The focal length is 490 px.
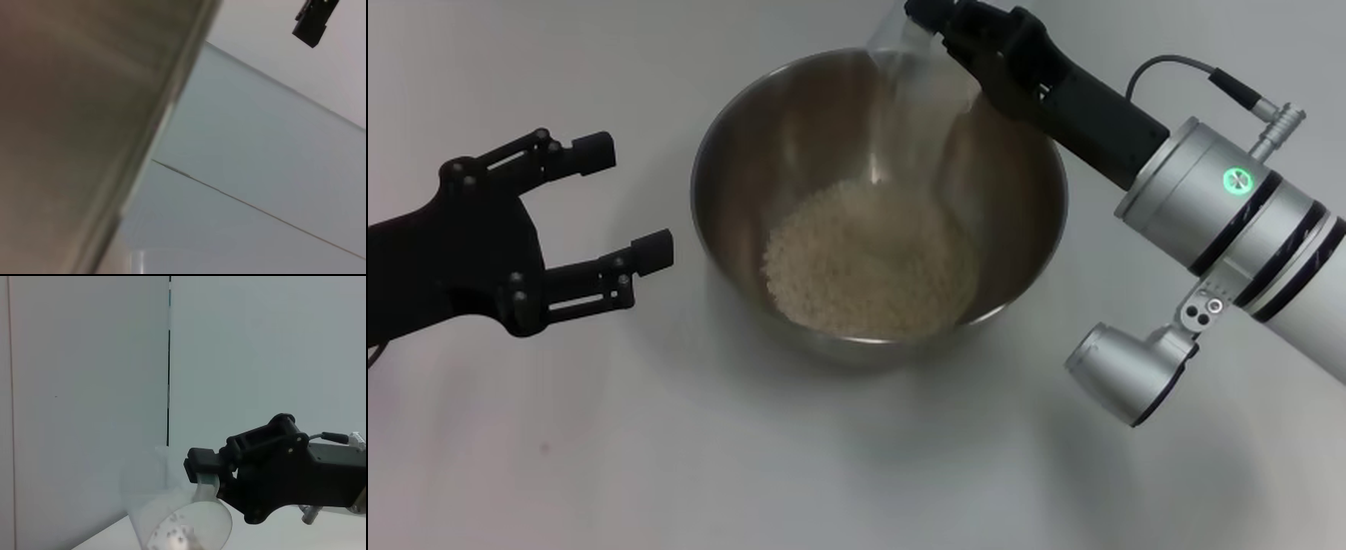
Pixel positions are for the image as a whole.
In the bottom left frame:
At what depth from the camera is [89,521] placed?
708 millimetres

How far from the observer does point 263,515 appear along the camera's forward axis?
0.406m

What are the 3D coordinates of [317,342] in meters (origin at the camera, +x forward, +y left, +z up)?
(0.802, -0.214, 0.114)

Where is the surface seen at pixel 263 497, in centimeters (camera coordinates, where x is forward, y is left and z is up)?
(39.5, -6.4, -6.7)

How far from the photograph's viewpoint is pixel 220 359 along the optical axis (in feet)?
2.832

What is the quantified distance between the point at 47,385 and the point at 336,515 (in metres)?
0.505

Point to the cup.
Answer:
(176, 518)

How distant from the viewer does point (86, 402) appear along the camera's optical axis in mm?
677

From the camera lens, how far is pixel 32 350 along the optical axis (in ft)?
1.871

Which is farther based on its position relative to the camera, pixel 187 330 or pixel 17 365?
pixel 187 330

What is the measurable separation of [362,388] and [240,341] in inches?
8.25

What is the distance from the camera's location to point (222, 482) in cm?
40.9

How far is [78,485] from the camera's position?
0.678m

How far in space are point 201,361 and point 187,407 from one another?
0.087 m

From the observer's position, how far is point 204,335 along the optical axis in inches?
34.12

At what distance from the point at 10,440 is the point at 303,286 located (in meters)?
0.514

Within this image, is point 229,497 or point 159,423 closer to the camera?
point 229,497

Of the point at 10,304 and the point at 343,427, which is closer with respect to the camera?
the point at 10,304
